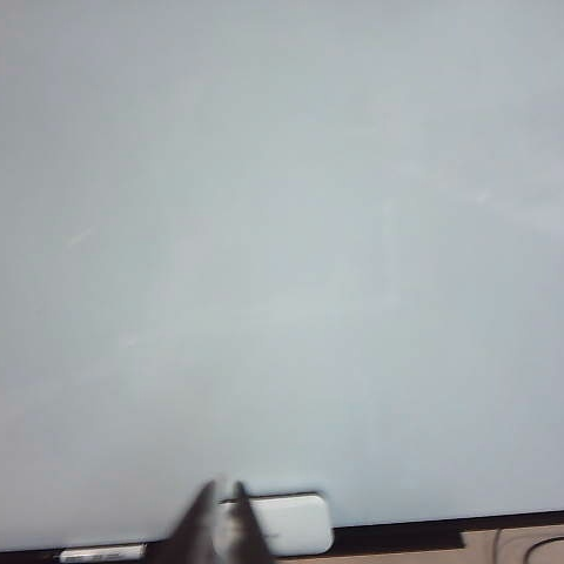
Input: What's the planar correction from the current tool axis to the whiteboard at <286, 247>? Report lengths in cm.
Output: It's 1.1 cm right and 16.5 cm down.
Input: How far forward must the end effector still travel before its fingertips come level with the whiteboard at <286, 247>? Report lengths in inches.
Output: The whiteboard at <286, 247> is 15.9 in ahead.
